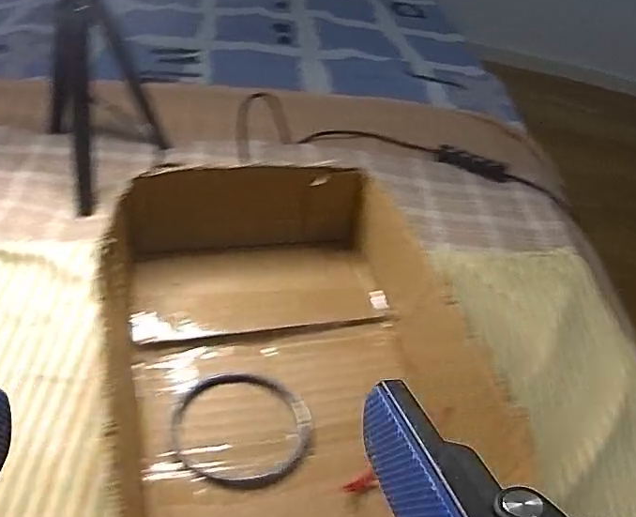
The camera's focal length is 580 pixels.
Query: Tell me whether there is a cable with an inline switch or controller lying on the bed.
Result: Yes, a dark cable with a small inline unit lies on the fabric.
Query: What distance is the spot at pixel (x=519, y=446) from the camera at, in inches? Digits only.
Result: 9.5
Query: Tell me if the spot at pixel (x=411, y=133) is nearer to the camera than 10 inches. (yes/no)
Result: No
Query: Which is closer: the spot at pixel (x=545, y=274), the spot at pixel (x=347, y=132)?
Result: spot at pixel (x=545, y=274)
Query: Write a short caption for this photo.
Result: Dark ring inside an open container
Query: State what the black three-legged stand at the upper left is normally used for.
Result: Holding a camera or phone steady
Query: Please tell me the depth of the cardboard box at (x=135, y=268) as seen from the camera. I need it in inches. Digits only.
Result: 13.9
